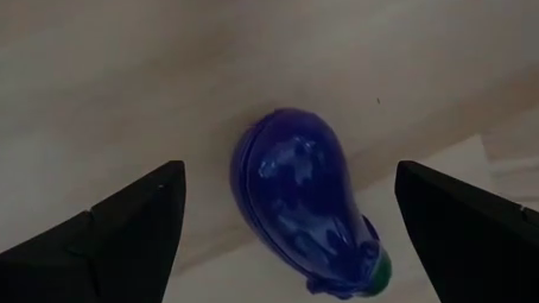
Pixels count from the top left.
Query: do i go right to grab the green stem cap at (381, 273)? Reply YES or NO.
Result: YES
